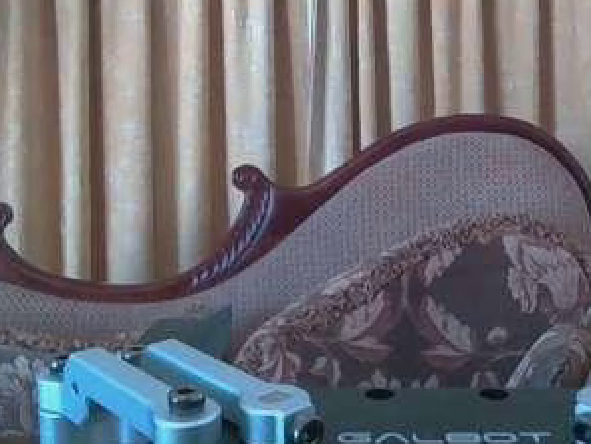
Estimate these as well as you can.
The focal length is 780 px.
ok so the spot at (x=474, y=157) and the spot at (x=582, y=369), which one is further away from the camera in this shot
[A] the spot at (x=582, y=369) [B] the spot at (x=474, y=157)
B
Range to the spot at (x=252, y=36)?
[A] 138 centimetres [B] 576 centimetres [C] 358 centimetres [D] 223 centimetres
D
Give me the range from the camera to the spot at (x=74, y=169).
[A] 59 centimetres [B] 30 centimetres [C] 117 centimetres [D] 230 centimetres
D
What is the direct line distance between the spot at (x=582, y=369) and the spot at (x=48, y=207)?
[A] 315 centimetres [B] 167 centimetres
B
